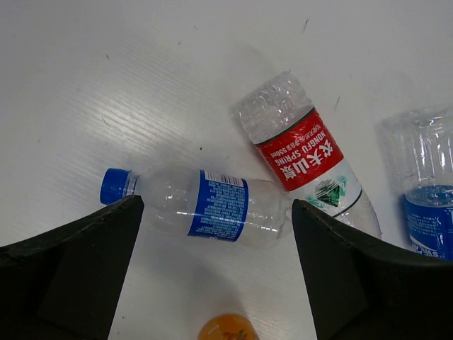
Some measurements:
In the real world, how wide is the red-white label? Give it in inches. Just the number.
2.2
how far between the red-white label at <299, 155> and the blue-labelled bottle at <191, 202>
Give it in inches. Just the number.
3.7
